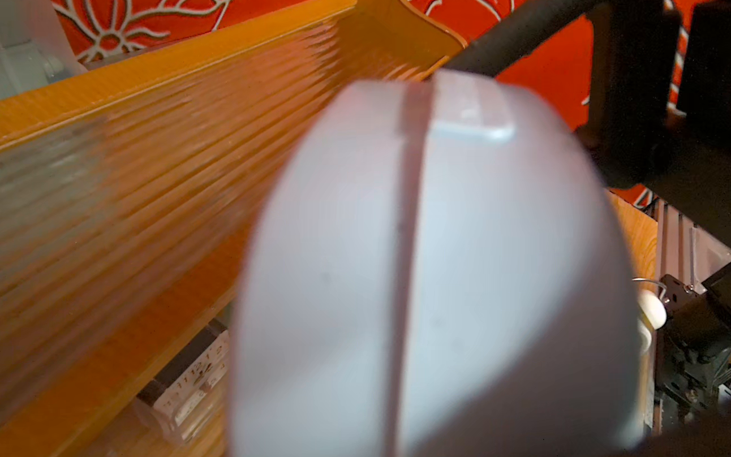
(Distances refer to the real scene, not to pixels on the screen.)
Can you estimate how far the spot at pixel (91,119) is from the spot at pixel (290,51)?
Answer:
Around 15.5 cm
Can you estimate how far the spot at pixel (114,246) is from the spot at pixel (699,13)?
Answer:
Around 21.8 cm
Can you estimate how far the spot at pixel (68,362) is from the spot at pixel (671,193)?
Answer:
Around 20.6 cm
Which is further into the scene, the spot at pixel (91,119) or the spot at pixel (699,13)?
Answer:
The spot at pixel (91,119)
Say the depth of the spot at pixel (114,246).
Answer:
Around 17.4 cm
How much farther into the scene does the spot at pixel (290,51) lie than the spot at pixel (671,193)?
Answer:
Around 21.3 cm
